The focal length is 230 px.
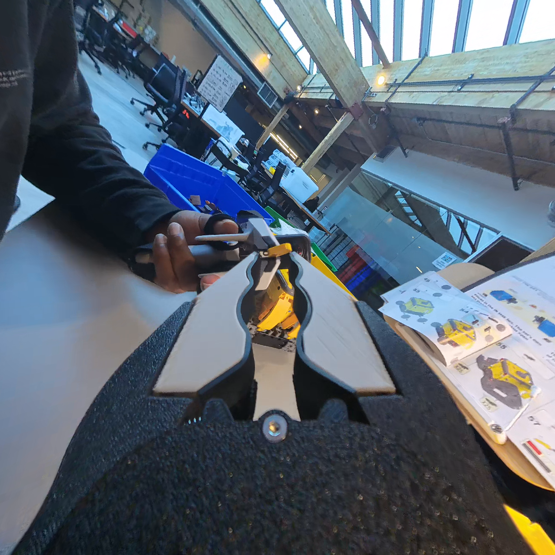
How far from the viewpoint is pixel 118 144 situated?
2375 millimetres

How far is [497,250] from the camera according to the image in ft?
11.158

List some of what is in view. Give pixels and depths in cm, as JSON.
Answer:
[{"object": "blue bin", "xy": [192, 183], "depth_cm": 61.6}, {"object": "yellow tracked brick model", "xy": [274, 312], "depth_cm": 31.5}, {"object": "open instruction booklet", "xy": [468, 336], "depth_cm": 39.0}]

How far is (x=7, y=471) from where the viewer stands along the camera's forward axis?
0.130 meters

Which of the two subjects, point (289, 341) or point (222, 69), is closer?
point (289, 341)

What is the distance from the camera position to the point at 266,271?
16.2 cm

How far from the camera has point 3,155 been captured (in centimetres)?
17.6

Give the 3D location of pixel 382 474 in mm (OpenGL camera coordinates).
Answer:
(20, -38, -45)

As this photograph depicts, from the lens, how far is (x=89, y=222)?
0.291 m

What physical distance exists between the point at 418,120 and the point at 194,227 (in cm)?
576.7

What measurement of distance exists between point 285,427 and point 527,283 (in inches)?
24.34

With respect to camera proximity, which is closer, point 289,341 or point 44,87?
point 44,87

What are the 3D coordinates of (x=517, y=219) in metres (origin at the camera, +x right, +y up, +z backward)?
(3.382, 0.817, -3.284)

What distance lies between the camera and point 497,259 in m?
3.397

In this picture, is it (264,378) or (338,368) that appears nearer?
(338,368)

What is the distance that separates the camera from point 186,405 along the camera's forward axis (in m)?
0.059

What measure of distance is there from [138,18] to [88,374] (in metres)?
7.433

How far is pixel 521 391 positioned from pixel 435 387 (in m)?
0.447
